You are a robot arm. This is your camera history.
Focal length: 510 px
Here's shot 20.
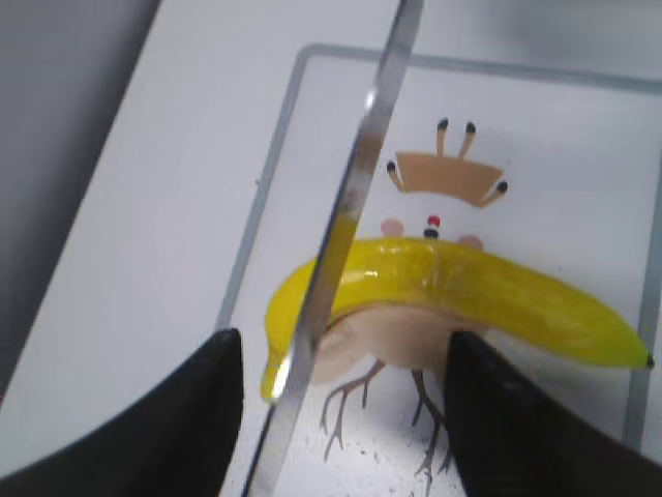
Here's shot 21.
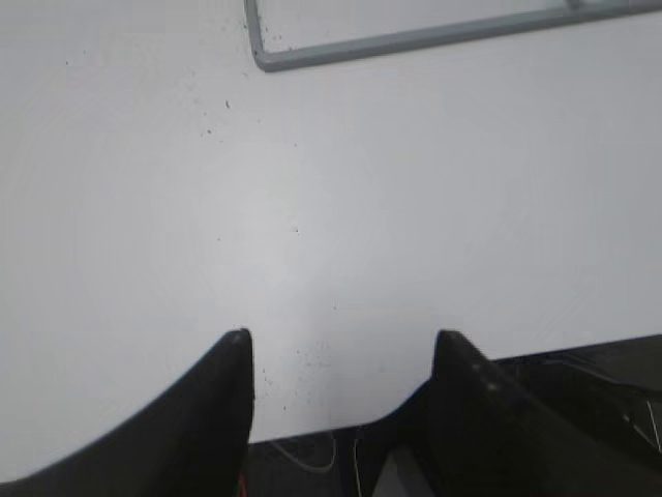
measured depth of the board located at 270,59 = 34 cm
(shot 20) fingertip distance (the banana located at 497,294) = 14 cm
